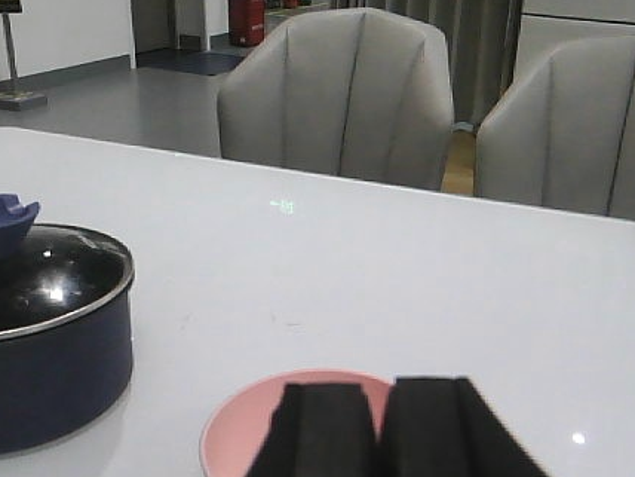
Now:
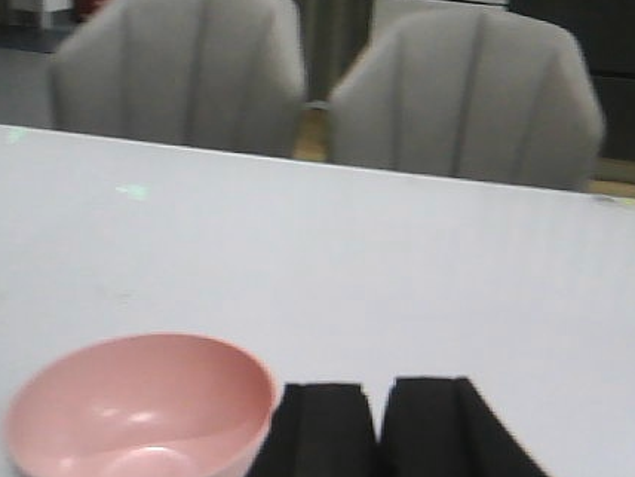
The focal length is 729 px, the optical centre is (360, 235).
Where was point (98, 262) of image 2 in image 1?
[267, 290]
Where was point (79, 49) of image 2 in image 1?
[243, 82]
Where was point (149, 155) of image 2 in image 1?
[308, 185]
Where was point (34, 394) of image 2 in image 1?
[226, 419]
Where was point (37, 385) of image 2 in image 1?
[229, 411]
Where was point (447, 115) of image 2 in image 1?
[599, 146]
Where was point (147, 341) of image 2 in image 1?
[320, 375]
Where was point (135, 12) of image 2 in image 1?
[295, 46]
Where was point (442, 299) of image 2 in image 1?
[599, 346]
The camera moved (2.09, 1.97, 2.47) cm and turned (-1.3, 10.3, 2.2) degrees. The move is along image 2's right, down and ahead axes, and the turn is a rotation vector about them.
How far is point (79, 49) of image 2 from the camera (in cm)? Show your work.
Same point in image 1: (243, 82)
Lens distortion: small
Without the rotation = (243, 82) rotated by (1.3, -10.3, -2.2) degrees = (95, 64)
Disparity in x = 95 - 79 = 16 px
Pixels from centre = 95 - 360 = -265 px
Depth = (focal length * move right - pixels from centre * move ahead) / disparity = (729 * 2.09 - (-265) * 2.47) / 16 = (1523.61 - (-654.55)) / 16 = 2178.16 / 16 = 136.1 cm
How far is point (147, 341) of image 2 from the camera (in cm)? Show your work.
Same point in image 1: (320, 375)
Lens distortion: small
Without the rotation = (320, 375) rotated by (1.3, -10.3, -2.2) degrees = (192, 365)
Disparity in x = 192 - 147 = 45 px
Pixels from centre = 192 - 360 = -168 px
Depth = (focal length * move right - pixels from centre * move ahead) / disparity = (729 * 2.09 - (-168) * 2.47) / 45 = (1523.61 - (-414.96)) / 45 = 1938.57 / 45 = 43.1 cm
